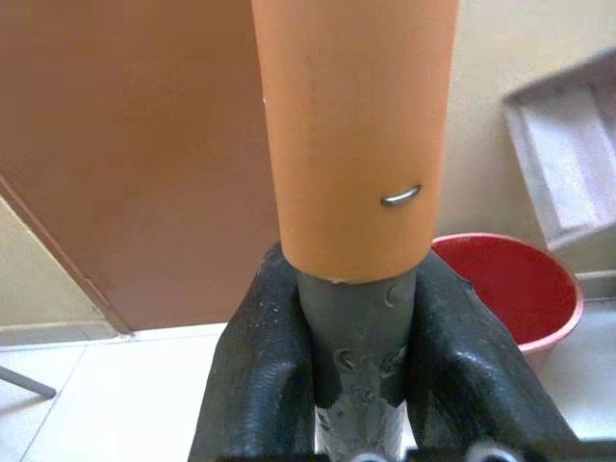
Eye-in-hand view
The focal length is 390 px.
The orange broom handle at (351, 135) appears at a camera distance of 55 mm.
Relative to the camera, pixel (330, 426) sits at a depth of 78 mm.
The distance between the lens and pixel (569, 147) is 639 mm.
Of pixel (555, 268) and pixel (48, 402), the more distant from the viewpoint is pixel (48, 402).
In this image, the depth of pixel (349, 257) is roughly 56 mm.
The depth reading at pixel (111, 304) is 1038 mm.
